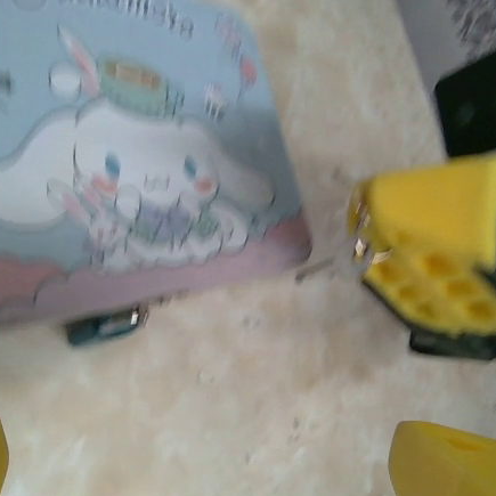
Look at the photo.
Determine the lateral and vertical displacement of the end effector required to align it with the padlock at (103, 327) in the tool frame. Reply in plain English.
To line the gripper up with the padlock at (103, 327) in its own frame, it should move 4.0 cm left and 2.9 cm down.
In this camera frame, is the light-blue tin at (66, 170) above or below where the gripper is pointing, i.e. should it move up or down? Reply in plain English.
I'd say up.
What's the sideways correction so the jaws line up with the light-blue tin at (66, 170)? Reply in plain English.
Roughly 4.2 cm left for the light-blue tin at (66, 170).
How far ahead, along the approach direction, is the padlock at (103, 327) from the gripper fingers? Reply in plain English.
Something like 9.0 cm.
